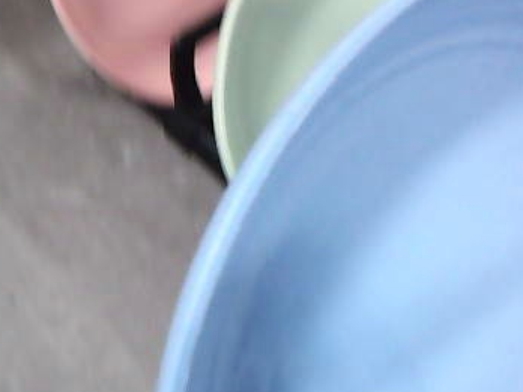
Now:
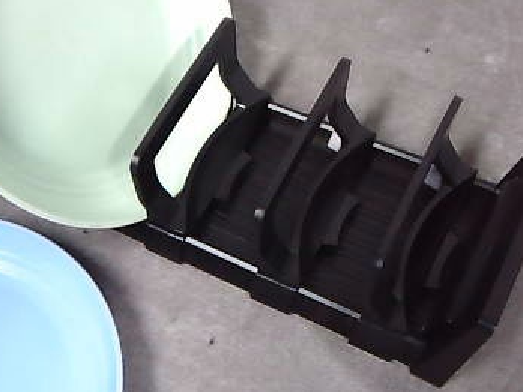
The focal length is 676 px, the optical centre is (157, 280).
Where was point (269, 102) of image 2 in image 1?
hidden
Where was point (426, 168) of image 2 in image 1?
out of view
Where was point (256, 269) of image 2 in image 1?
hidden
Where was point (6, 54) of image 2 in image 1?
[286, 70]
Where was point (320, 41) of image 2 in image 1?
out of view
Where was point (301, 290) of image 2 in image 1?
out of view
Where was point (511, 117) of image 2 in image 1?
out of view
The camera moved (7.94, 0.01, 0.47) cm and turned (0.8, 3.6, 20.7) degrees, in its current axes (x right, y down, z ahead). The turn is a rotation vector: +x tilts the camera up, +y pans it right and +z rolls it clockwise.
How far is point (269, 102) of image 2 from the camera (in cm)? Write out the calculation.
Match in image 1: hidden, so can't triangulate
Depth ≈ 40.4 cm
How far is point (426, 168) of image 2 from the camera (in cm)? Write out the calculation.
Match in image 1: out of view, so can't triangulate
Depth ≈ 31.4 cm
